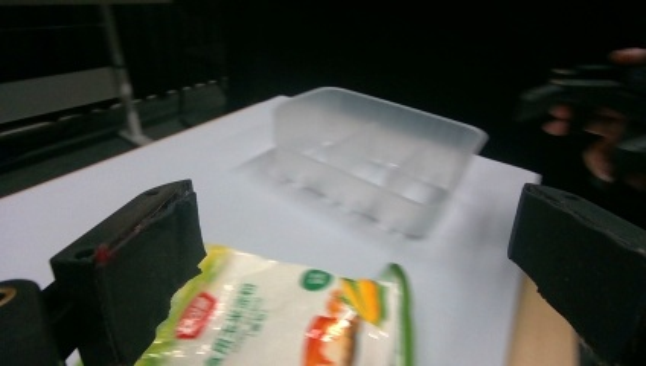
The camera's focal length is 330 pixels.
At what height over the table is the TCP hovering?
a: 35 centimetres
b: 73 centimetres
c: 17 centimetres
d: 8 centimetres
c
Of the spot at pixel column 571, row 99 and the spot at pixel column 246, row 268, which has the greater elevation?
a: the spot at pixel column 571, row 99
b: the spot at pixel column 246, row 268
a
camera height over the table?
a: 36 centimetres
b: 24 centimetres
b
